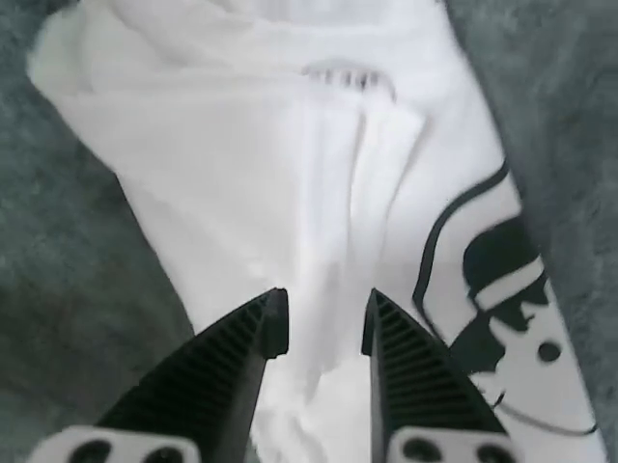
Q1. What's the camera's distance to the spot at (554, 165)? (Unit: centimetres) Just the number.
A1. 16.5

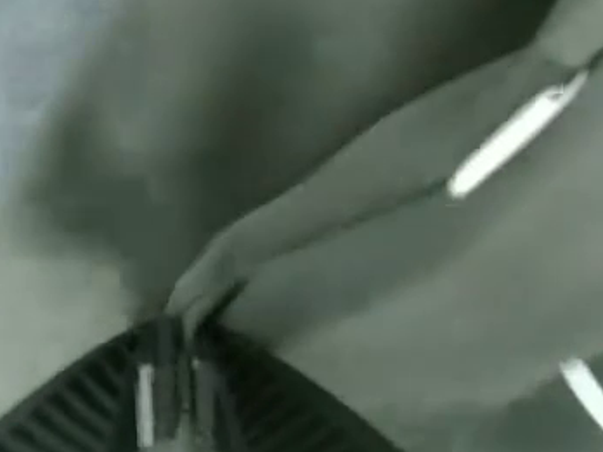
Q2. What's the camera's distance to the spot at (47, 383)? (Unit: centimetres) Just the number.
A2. 11.0

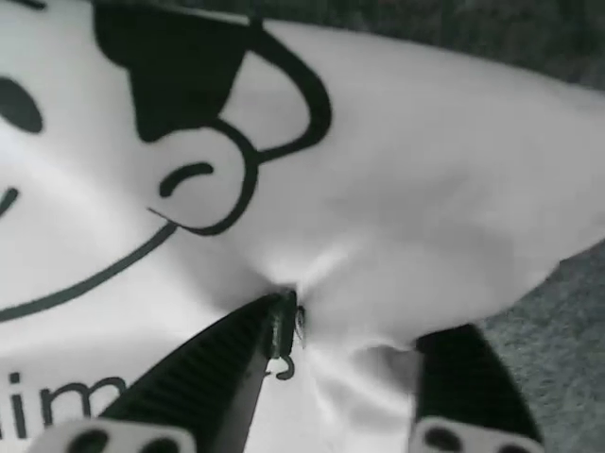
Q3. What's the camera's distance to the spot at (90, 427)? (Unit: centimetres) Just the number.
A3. 8.8

